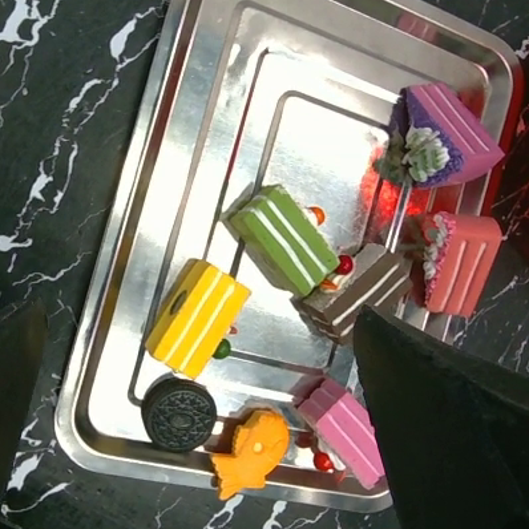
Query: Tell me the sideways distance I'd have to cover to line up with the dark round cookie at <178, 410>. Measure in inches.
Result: The horizontal offset in the image from the tool tip to the dark round cookie at <178, 410> is 0.5 inches left.
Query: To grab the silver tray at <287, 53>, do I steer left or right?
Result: Relative to my fingers, the silver tray at <287, 53> is on my right.
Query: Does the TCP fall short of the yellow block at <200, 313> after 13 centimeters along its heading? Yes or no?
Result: no
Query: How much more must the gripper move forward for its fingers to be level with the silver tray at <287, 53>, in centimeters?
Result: In the pointing direction, the distance still to close between the jaws and the silver tray at <287, 53> is 23.1 centimeters.
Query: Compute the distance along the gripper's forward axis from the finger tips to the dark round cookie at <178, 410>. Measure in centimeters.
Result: Along where the gripper points, the separation between its tips and the dark round cookie at <178, 410> is 4.7 centimeters.
